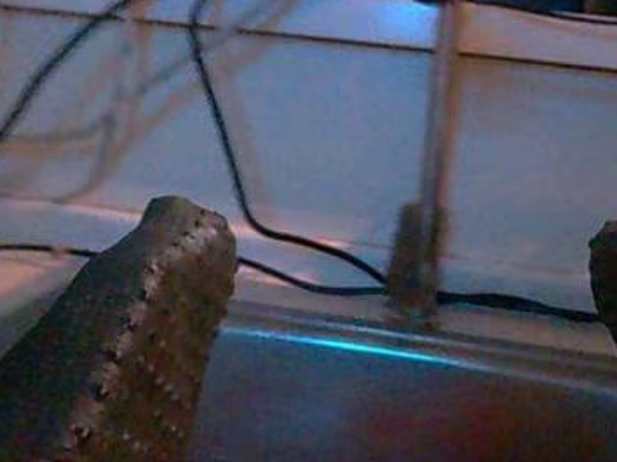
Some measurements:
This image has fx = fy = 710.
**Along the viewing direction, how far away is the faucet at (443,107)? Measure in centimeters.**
about 47.4 centimeters

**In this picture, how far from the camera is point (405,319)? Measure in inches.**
about 20.1 inches

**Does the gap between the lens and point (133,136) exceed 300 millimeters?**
yes

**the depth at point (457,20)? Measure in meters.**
about 0.454 meters

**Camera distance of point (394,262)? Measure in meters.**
about 0.480 meters

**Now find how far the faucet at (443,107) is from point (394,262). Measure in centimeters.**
about 11.2 centimeters

